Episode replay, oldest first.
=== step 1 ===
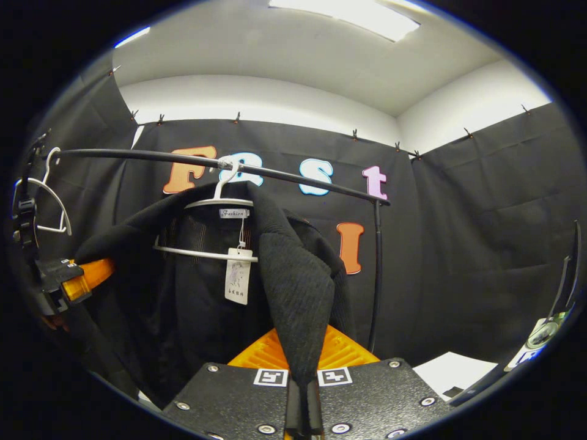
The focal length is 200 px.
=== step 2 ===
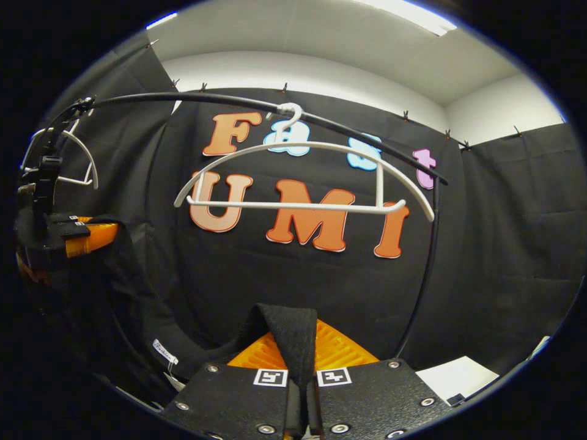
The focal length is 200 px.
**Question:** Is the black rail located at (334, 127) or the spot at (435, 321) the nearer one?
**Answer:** the black rail located at (334, 127)

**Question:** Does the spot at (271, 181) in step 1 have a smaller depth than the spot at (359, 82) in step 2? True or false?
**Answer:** true

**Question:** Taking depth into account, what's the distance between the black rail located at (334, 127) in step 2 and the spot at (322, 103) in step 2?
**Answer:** 35.3 inches

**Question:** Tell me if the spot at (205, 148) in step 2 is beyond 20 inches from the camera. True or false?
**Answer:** true

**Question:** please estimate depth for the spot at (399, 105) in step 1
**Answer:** 71.3 inches

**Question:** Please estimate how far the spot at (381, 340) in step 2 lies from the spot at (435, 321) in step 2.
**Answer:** 17.3 inches

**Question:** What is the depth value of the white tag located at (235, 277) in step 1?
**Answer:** 11.0 inches

